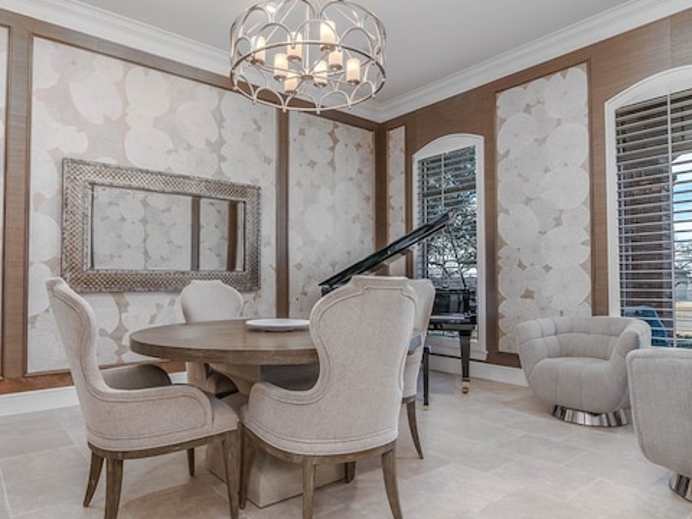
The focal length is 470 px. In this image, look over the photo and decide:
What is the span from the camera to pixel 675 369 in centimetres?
216

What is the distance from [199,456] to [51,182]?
8.43 ft

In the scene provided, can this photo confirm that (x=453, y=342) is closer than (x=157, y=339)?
No

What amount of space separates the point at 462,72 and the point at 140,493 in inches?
194

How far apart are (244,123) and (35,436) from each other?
133 inches

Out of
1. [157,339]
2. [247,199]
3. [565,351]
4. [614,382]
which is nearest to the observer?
[157,339]

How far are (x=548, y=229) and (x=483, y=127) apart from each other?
1342mm

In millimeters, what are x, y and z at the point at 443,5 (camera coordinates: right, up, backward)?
(799, 2111, -3970)

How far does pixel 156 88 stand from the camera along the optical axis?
14.1 feet

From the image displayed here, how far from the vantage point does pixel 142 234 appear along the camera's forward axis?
414 cm

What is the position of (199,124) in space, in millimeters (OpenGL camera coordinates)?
(-1446, 1323, -4558)

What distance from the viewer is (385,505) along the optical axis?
83.8 inches

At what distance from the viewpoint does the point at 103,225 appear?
3.93 m

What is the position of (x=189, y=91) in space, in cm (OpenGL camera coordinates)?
(-153, 163, -451)

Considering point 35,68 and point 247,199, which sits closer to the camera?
point 35,68

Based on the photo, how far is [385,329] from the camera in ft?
5.67

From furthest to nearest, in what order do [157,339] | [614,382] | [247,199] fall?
[247,199], [614,382], [157,339]

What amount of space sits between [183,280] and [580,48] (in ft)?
14.0

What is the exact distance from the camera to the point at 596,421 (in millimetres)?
3372

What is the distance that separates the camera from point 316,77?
9.25 ft

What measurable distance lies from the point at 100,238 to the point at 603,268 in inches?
171

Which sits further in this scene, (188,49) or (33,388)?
(188,49)

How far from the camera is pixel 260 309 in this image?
4.94 metres
